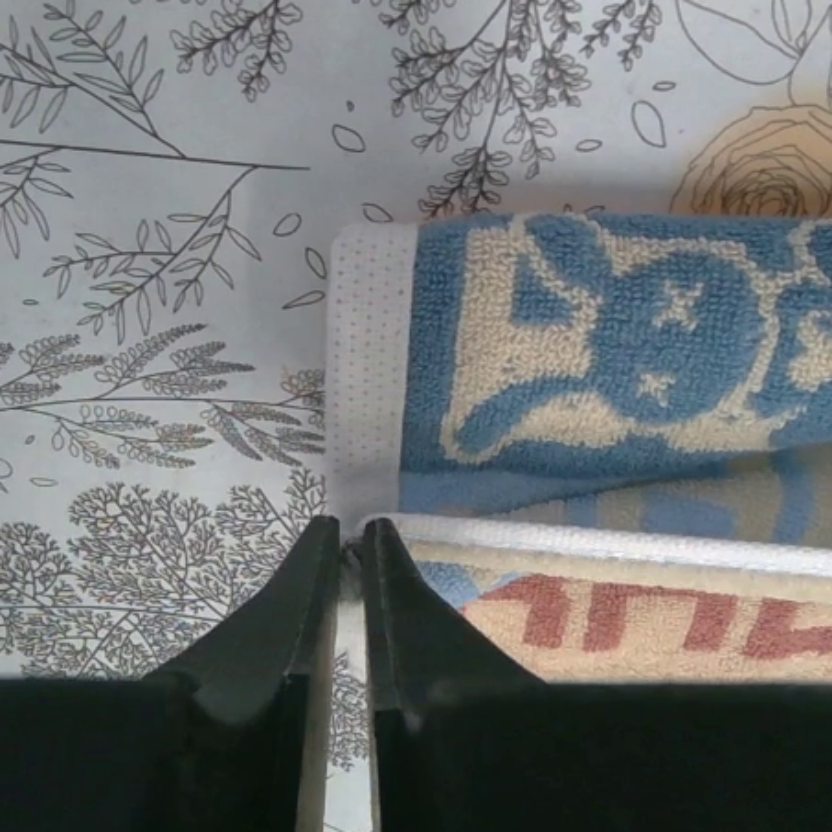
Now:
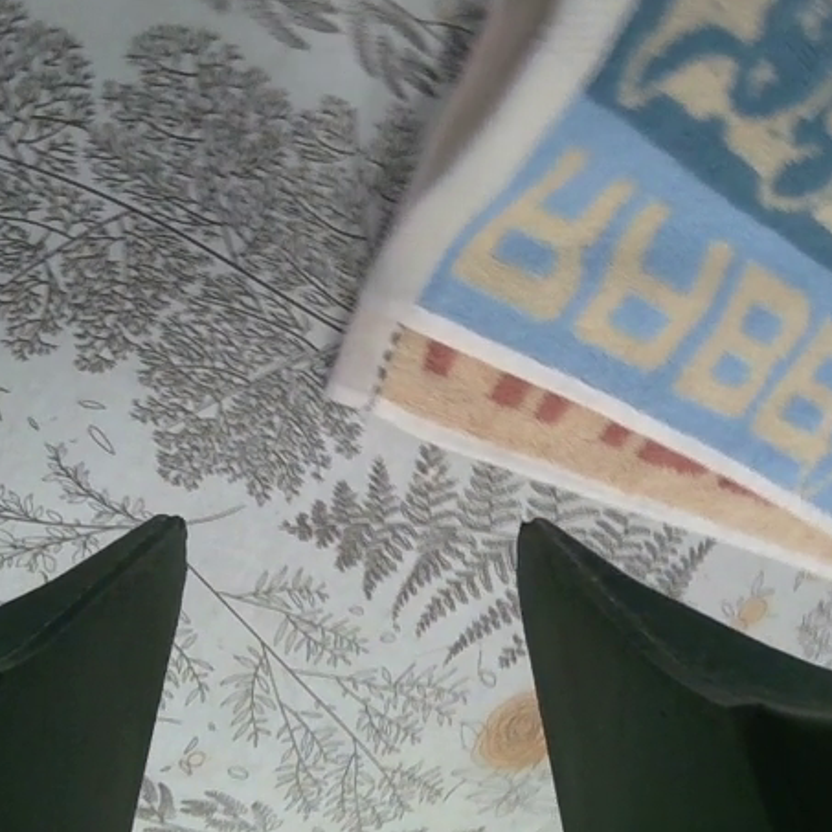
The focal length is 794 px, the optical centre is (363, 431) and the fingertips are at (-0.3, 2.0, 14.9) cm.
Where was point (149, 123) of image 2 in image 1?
[110, 555]
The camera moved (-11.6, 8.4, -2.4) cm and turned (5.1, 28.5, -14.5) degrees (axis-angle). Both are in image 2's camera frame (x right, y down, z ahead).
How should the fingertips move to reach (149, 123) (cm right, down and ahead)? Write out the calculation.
In image 1: (110, 555)
Lens distortion: small
Without the rotation = (110, 555) rotated by (-5.1, -28.5, 14.5) degrees = (-521, 533)
Parallax in x = -521 - 149 = -670 px
Pixels from centre = -521 - 363 = -884 px
Depth = (focal length * move right - pixels from centre * move ahead) / parallax = (794 * (-11.6) - (-884) * (-2.4)) / (-670) = (-9210.4 - 2121.6) / (-670) = -11332 / (-670) = 16.9 cm
Right of the camera = (x - centre x) * depth / focal length = (149 - 363) * 16.9 / 794 = -4.6 cm
Down from the camera = (y - centre y) * depth / focal length = (123 - 431) * 16.9 / 794 = -6.6 cm
Offset = (right, down, depth) - fingertips = (-4.6, -6.6, 16.9) - (-0.3, 2.0, 14.9) = (-4.3, -8.6, 2.0) cm
Would closing now pinch that exact spot? no
